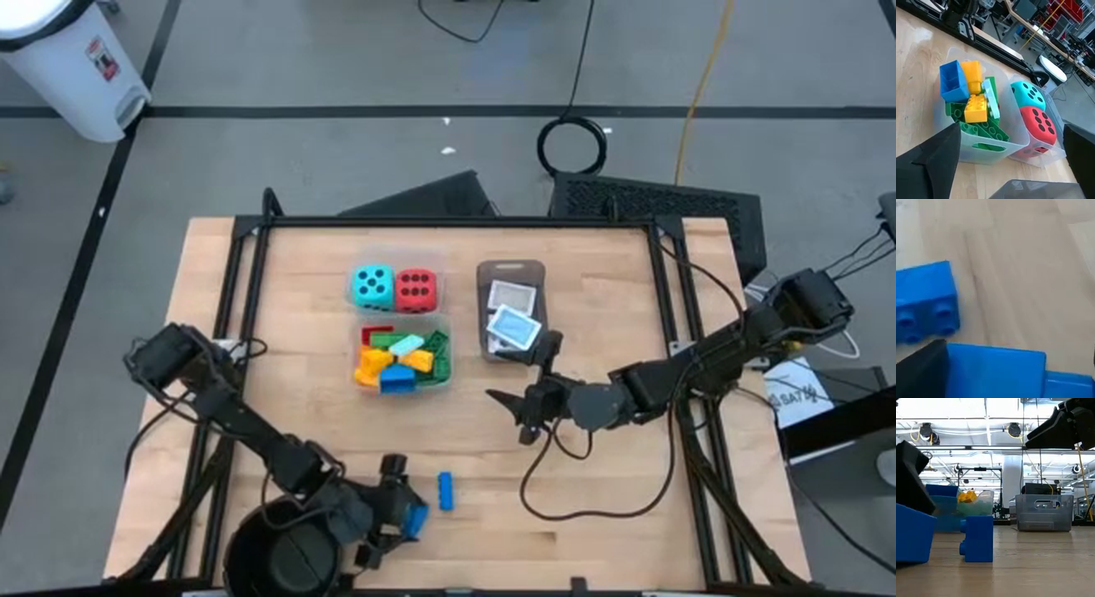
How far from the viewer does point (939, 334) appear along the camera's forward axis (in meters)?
0.14

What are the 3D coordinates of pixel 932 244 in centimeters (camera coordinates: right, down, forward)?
(-3.5, -3.0, 16.5)

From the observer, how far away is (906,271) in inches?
4.96

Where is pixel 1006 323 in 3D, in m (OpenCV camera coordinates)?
(0.005, 0.012, 0.144)

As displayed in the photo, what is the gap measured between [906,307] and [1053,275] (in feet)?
0.26

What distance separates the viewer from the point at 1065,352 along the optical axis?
138 millimetres

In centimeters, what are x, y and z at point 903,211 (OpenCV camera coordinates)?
(-5.5, -5.2, 17.7)

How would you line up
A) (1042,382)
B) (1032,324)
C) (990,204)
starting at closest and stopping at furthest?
(1042,382) → (1032,324) → (990,204)

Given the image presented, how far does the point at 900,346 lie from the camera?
0.14 meters

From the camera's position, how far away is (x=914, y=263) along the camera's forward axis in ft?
0.52

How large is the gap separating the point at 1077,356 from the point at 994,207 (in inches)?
3.99

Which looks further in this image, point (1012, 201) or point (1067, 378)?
point (1012, 201)

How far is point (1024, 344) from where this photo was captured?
13.9cm

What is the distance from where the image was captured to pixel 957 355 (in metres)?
0.11

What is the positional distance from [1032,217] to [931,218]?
2.38 inches

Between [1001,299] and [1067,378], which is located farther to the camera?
[1001,299]

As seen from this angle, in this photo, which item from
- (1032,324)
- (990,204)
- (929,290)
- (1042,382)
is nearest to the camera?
(1042,382)

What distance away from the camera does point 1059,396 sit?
0.313 feet

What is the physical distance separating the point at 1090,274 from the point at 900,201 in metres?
0.12

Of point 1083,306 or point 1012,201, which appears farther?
point 1012,201

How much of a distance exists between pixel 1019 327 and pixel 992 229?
0.06 m

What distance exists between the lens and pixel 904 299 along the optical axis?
119 mm

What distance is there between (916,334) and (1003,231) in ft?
0.26
